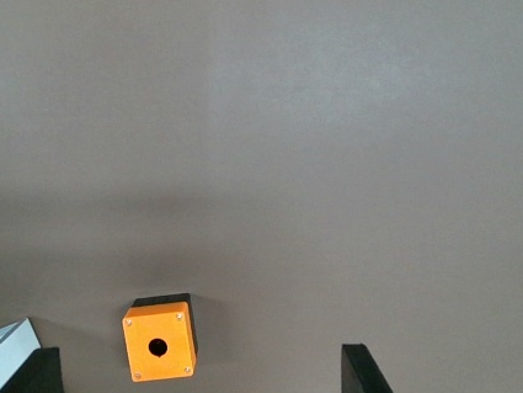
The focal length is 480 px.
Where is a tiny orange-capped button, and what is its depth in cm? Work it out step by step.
Pixel: (158, 324)
Edges: (155, 297), (164, 378)
Apparent size = sqrt((164 - 155)**2 + (378 - 297)**2) = 81 px
True size ~ 9.4 cm
Distance = focal length * true size / apparent size = 480 * 9.4 / 81 = 55.7 cm
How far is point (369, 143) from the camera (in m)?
0.57
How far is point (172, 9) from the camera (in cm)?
56.4
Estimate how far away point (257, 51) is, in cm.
56.6
